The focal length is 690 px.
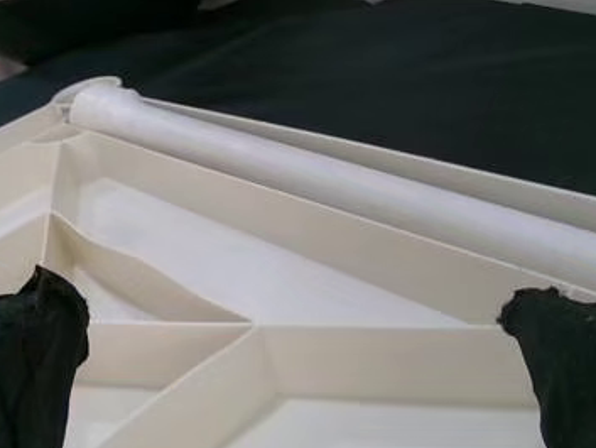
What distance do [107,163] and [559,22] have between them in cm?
34.2

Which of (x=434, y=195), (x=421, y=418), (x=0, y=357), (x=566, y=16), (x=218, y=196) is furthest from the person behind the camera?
(x=566, y=16)

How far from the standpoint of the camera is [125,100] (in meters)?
0.440

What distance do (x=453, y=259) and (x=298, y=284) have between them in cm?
6.7

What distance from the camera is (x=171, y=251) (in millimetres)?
329

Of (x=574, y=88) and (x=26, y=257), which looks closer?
(x=26, y=257)

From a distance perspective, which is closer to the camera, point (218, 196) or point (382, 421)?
point (382, 421)

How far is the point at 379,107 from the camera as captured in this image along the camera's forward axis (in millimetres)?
444

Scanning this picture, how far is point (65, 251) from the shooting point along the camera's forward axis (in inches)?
13.16

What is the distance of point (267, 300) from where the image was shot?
282 mm

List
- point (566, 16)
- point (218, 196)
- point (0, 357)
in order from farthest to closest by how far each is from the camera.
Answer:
1. point (566, 16)
2. point (218, 196)
3. point (0, 357)

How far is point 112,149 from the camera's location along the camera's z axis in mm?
418

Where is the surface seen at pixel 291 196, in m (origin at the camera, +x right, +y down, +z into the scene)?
(-0.004, -0.012, 0.322)

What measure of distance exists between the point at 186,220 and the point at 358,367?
0.159 metres

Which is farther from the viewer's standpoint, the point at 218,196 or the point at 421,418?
the point at 218,196

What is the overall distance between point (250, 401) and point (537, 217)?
126 mm

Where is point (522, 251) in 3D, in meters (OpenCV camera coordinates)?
(0.082, 0.010, 0.257)

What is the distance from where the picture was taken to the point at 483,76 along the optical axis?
0.457 metres

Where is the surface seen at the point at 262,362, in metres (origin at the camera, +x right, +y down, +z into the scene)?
(-0.012, 0.046, 0.229)

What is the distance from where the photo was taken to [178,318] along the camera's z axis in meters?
0.276

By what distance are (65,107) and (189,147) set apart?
6.40 inches

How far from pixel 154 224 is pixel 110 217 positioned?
3.0 centimetres

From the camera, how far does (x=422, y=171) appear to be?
29.4cm
